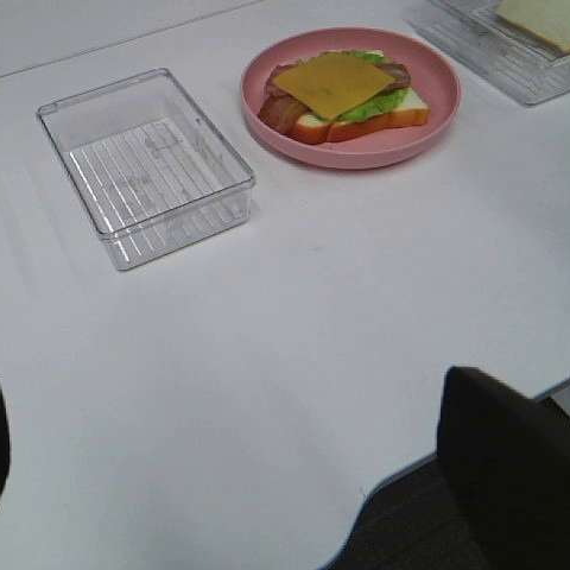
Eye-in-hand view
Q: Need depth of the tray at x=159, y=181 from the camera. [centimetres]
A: 54 cm
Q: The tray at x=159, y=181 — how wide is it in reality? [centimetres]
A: 14 cm
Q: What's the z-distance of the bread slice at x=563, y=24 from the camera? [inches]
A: 24 in
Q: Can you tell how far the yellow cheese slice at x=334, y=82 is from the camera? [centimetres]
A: 57 cm
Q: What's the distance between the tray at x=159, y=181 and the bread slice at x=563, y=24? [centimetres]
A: 45 cm
